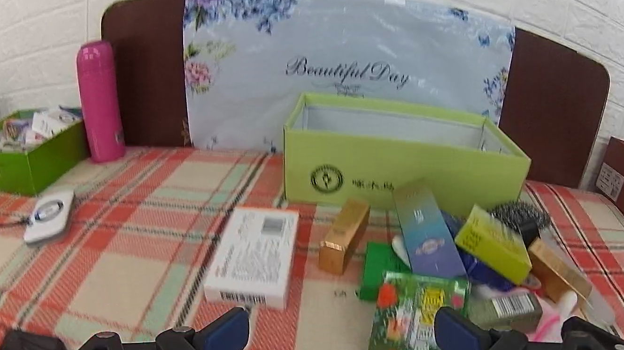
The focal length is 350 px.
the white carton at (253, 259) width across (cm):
6.8
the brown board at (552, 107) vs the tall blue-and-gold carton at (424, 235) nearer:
tall blue-and-gold carton
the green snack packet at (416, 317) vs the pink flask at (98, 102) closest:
green snack packet
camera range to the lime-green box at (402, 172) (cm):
36.9
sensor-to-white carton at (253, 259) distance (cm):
28.7
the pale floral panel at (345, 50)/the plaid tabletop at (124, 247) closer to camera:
plaid tabletop
